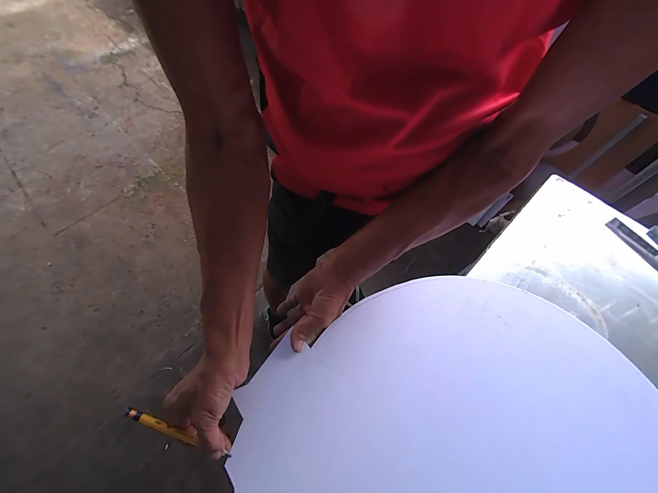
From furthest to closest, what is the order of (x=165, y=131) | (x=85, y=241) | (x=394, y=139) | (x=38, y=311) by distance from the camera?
(x=165, y=131) → (x=85, y=241) → (x=38, y=311) → (x=394, y=139)

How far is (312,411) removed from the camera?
15.02 inches

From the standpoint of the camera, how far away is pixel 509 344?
0.413m

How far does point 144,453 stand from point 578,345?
50.25 inches

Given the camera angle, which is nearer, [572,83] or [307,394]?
[572,83]

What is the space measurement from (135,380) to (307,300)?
3.460ft

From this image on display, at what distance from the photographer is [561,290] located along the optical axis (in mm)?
452

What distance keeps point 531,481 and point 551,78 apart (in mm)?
453

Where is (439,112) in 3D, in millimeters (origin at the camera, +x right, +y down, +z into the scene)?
(105, -127, 266)

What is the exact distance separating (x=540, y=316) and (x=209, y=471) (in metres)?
1.122

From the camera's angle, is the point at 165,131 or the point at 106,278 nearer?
the point at 106,278

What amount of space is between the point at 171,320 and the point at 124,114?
4.616 ft

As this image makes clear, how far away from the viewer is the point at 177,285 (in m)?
1.232

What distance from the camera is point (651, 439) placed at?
1.179 ft

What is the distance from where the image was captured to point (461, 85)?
10.30 inches

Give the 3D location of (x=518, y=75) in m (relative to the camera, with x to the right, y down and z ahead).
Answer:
(0.197, -0.178, 0.292)

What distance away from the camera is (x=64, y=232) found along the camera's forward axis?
1407 mm

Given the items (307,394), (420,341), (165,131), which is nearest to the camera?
(307,394)

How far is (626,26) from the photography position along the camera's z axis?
17.3cm

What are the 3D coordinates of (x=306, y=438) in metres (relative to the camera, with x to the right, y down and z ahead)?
(-0.029, 0.253, 0.368)

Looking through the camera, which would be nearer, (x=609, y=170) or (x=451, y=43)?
(x=451, y=43)

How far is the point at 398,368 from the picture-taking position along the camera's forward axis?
418 mm

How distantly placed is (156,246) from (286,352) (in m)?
1.203
